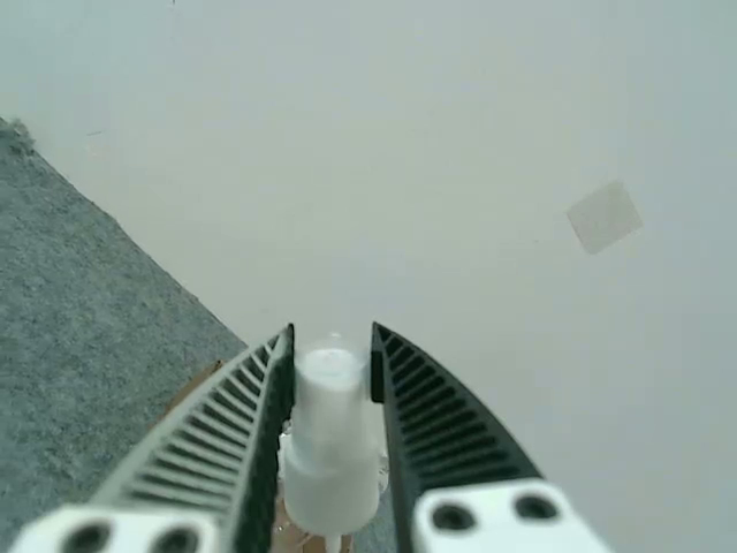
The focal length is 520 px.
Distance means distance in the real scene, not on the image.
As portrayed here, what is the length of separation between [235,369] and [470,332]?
45.4 centimetres

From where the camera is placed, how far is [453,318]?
0.541m

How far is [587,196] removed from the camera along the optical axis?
1.593ft

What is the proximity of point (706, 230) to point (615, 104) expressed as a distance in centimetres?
15.1

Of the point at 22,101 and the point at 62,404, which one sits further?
the point at 22,101

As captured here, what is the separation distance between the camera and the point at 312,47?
44.9 centimetres

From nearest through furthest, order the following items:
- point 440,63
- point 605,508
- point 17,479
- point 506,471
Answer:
point 506,471
point 17,479
point 440,63
point 605,508

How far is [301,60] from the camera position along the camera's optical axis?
1.486 ft

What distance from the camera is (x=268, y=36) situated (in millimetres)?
446

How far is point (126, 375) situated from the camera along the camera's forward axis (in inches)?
14.19

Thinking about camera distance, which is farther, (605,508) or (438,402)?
(605,508)

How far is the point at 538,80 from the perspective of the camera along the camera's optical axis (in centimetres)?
45.4

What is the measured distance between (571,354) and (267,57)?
1.363ft

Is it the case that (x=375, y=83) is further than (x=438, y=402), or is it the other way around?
(x=375, y=83)

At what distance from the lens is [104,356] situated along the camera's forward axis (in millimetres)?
355

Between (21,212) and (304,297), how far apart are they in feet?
0.831

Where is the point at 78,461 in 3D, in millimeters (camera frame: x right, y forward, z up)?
(-161, 289, -97)

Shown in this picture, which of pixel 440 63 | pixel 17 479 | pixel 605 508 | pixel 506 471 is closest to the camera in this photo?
pixel 506 471

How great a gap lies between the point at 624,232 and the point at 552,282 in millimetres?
81

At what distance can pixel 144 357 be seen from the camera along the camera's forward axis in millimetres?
387

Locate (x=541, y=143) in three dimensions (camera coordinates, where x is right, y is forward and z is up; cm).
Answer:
(15.7, 47.1, 13.0)

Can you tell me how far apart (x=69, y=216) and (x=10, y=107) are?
13.6 centimetres

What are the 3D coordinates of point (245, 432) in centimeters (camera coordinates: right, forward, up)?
(-2.3, 9.9, -2.8)
